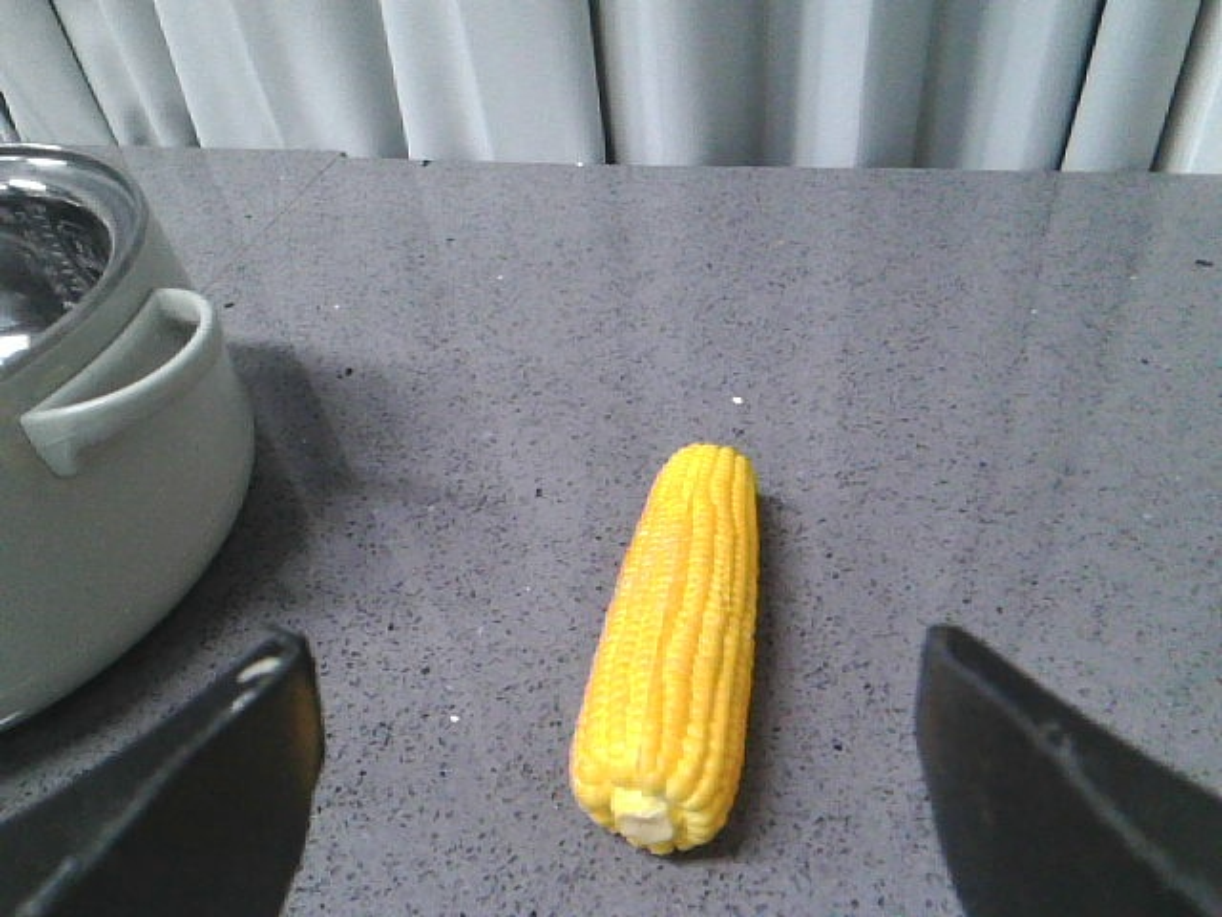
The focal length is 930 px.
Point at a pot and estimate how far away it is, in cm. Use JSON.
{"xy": [125, 409], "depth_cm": 28.5}
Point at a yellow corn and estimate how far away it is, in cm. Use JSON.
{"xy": [655, 759], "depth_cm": 26.3}
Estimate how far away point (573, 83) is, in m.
0.632
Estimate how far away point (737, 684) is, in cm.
29.2
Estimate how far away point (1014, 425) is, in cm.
41.9
